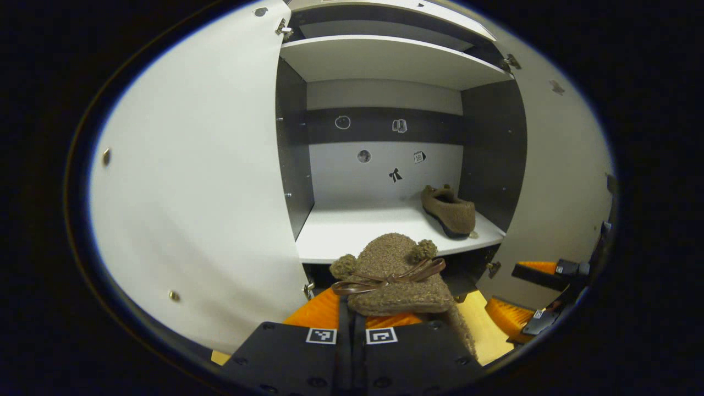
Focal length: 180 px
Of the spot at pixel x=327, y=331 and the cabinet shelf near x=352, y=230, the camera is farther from the cabinet shelf near x=352, y=230.
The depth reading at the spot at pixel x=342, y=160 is 0.511 meters.
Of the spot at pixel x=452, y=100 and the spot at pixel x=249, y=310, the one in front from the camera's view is the spot at pixel x=249, y=310.
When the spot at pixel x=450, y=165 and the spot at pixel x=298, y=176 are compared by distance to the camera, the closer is the spot at pixel x=298, y=176.
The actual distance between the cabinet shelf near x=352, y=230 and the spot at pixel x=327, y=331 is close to 0.326 meters.
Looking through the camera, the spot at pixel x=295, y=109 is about 0.333 meters away.
